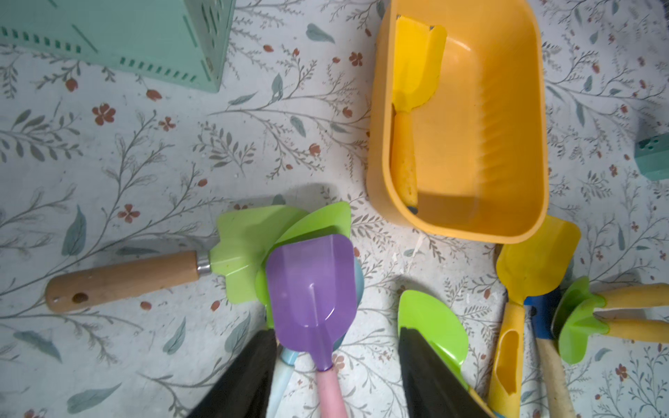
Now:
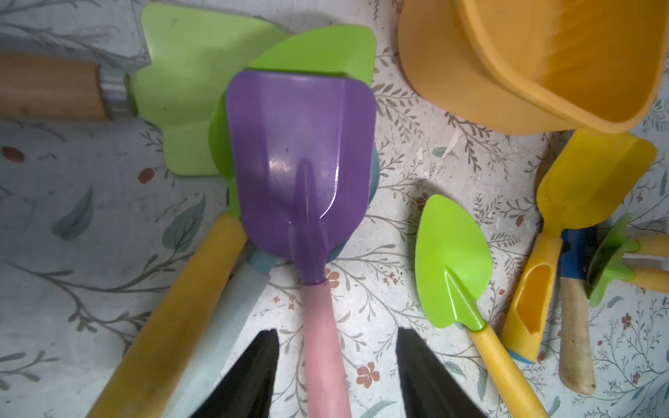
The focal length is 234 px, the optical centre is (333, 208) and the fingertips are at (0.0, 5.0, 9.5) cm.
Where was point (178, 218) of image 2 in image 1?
[234, 330]
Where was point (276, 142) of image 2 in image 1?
[293, 286]
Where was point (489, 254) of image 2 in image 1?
[464, 326]
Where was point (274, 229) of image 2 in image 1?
[296, 335]
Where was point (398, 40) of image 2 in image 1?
[367, 187]
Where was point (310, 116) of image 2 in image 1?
[314, 264]
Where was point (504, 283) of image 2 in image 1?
[483, 348]
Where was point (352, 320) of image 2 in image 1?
[357, 394]
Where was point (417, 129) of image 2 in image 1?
[390, 240]
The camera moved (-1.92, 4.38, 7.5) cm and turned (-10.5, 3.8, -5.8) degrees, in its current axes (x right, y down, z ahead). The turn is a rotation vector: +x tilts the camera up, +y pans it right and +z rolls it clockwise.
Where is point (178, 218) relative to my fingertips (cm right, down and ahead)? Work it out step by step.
Same point in image 1: (234, 330)
Lens distortion: small, but non-square pixels can throw off triangulation
Estimated depth ≈ 12.4 cm
Right of the camera = (x − centre x) × depth ÷ focal length = (178 − 333) × 12.4 ÷ 234 = -8.2 cm
Down from the camera = (y − centre y) × depth ÷ focal length = (218 − 208) × 12.4 ÷ 234 = 0.5 cm
Offset = (right, down, depth) − fingertips = (-8.2, 0.5, 12.4) − (0.0, 5.0, 9.5) = (-8.2, -4.5, 2.9) cm
Between the fingers? no
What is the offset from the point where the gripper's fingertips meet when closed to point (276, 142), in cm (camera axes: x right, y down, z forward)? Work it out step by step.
Same point in image 1: (293, 286)
Lens distortion: small, but non-square pixels can throw off triangulation
Estimated depth ≈ 9.9 cm
Right of the camera ≈ -2.4 cm
Down from the camera ≈ -2.6 cm
Offset = (right, down, depth) − fingertips = (-2.4, -2.6, 9.9) − (0.0, 5.0, 9.5) = (-2.4, -7.6, 0.4) cm
Between the fingers? no
